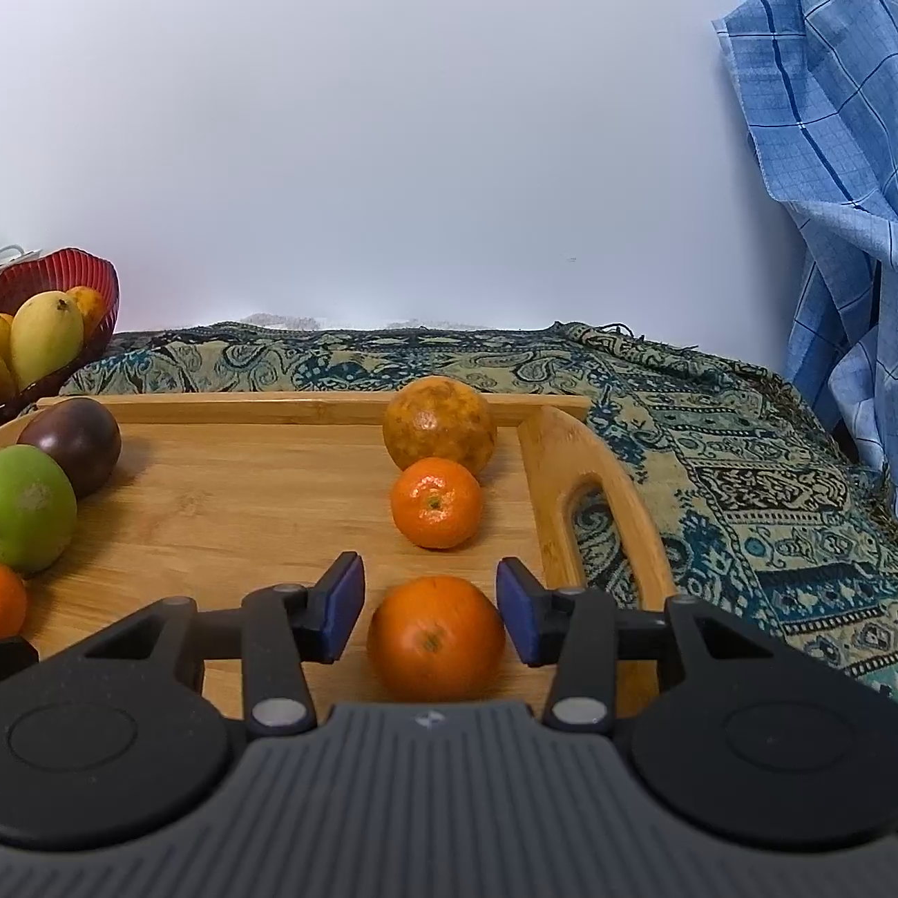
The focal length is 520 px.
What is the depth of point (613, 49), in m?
0.395
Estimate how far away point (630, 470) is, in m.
0.270
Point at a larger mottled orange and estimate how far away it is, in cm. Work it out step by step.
Pixel: (436, 419)
Edges: (384, 419), (495, 428)
Size in pixels = √((495 - 384)² + (428 - 419)²) = 111 px
Actual size ≈ 5.0 cm
Depth = focal length × actual size / size in pixels = 520 × 5.0 / 111 = 23.4 cm
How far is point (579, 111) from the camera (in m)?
0.439
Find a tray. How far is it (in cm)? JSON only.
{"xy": [228, 494], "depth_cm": 23.9}
